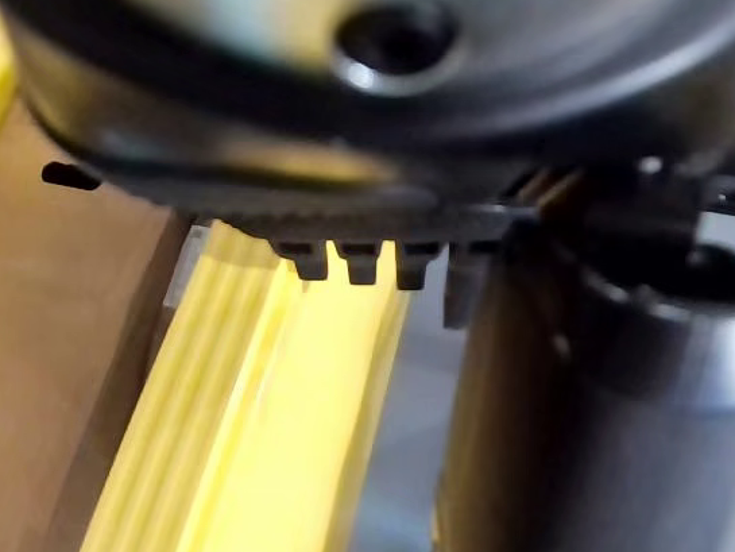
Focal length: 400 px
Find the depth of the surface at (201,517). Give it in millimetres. 167 millimetres
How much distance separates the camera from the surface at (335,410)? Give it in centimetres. 34.8 centimetres
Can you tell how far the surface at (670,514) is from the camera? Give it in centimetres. 4.0 centimetres
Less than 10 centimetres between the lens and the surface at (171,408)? No
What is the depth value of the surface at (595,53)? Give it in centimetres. 4.1 centimetres
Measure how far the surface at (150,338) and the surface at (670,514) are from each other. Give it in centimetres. 47.6 centimetres
